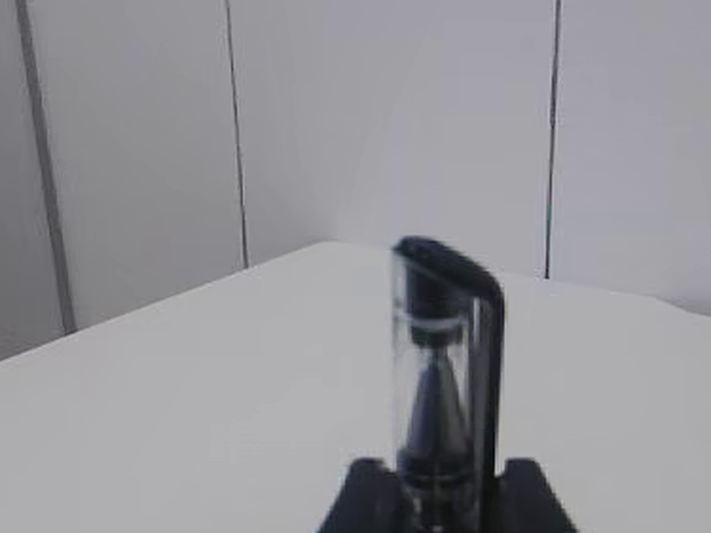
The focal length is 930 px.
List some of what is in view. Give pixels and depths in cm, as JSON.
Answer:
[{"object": "pen", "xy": [444, 365], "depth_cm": 10.1}]

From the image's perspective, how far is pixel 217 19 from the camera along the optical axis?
1.12 metres

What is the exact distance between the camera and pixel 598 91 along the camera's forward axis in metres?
0.86

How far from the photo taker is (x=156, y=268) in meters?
1.32

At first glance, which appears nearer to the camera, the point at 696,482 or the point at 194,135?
the point at 696,482

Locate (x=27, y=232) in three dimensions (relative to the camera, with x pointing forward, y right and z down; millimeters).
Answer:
(1360, -454, -47)

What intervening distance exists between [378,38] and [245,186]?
280mm

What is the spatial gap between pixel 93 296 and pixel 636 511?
104.7 cm

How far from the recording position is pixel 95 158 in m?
1.32

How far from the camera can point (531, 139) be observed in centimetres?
91.8

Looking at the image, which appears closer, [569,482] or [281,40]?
[569,482]

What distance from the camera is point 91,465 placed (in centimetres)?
61.1

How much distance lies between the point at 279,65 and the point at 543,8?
336 mm

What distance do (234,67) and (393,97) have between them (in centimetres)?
22.7

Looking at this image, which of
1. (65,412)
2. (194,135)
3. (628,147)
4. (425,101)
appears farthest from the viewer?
(194,135)

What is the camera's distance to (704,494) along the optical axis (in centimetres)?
54.4

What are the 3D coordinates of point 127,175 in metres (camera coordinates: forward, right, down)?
(1.293, -0.303, -0.122)

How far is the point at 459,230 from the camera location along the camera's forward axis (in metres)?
1.00
